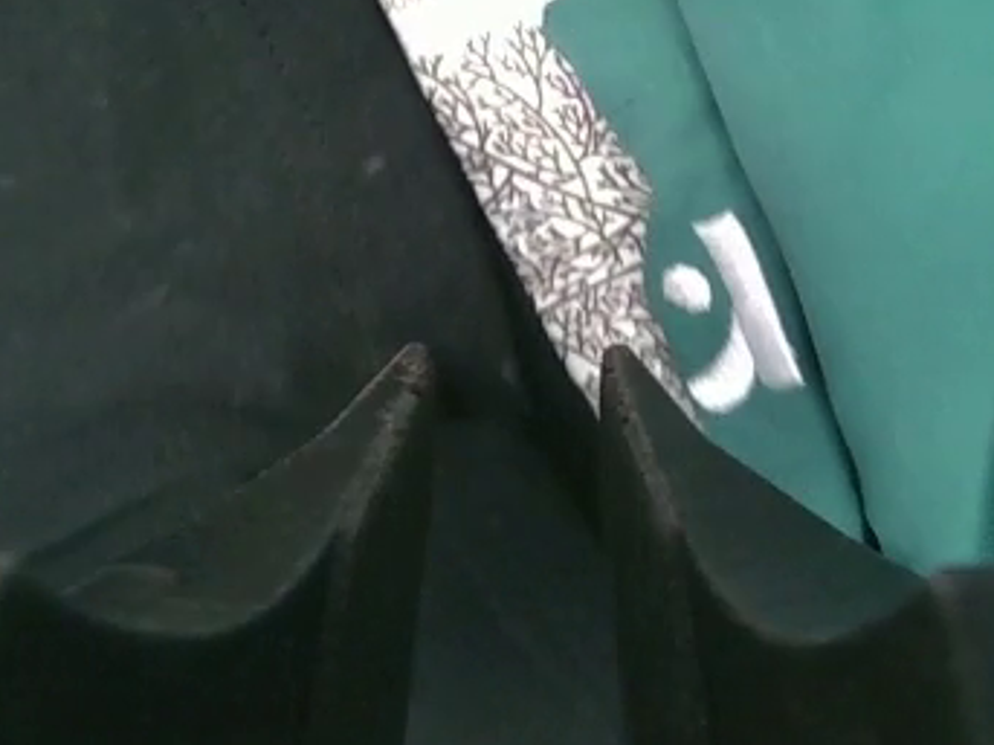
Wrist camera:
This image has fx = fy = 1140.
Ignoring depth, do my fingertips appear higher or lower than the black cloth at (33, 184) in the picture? lower
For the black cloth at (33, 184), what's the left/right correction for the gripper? left 0.067 m
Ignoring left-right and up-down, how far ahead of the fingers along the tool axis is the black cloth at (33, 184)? 0.025 m
